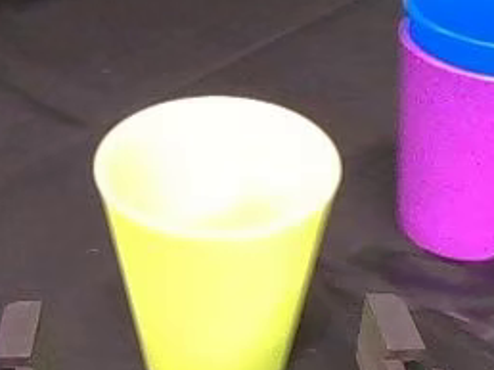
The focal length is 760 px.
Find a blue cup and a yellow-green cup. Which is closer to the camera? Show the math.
Blue cup: pixel (489, 22), depth ≈ 27.4 cm
Yellow-green cup: pixel (217, 185), depth ≈ 23.6 cm
Compare the depths: 23.6 < 27.4
Closer to the camera: yellow-green cup
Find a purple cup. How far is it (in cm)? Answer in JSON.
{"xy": [481, 137], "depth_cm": 23.8}
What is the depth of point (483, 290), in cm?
26.7
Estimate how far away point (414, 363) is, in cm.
16.9
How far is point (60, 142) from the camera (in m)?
0.357
